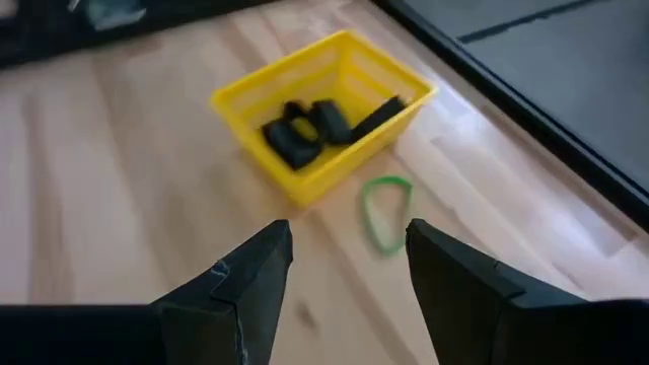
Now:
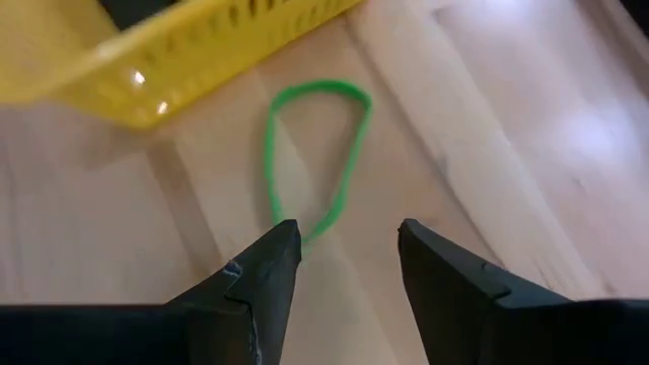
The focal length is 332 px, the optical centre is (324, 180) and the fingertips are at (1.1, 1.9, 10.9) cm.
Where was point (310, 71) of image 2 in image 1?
[378, 174]
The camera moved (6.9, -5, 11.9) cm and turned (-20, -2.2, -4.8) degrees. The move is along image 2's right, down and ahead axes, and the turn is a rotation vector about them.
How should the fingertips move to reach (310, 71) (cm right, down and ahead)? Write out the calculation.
Same point in image 1: (378, 174)
Lens distortion: small
Without the rotation = (378, 174) rotated by (20, 2.2, 4.8) degrees = (401, 58)
Parallax in x = 401 − 310 = 91 px
Pixels from centre = 401 − 324 = 77 px
Depth = (focal length × move right − pixels from centre × move ahead) ÷ parallax = (332 × 6.9 − 77 × 11.9) ÷ 91 = (2290.8 − 916.3) ÷ 91 = 1374.5 ÷ 91 = 15.1 cm
Right of the camera = (x − centre x) × depth ÷ focal length = (310 − 324) × 15.1 ÷ 332 = -0.6 cm
Down from the camera = (y − centre y) × depth ÷ focal length = (71 − 180) × 15.1 ÷ 332 = -5.0 cm
Offset = (right, down, depth) − fingertips = (-0.6, -5.0, 15.1) − (1.1, 1.9, 10.9) = (-1.7, -6.9, 4.2) cm
Is that point where the fingertips would close? no
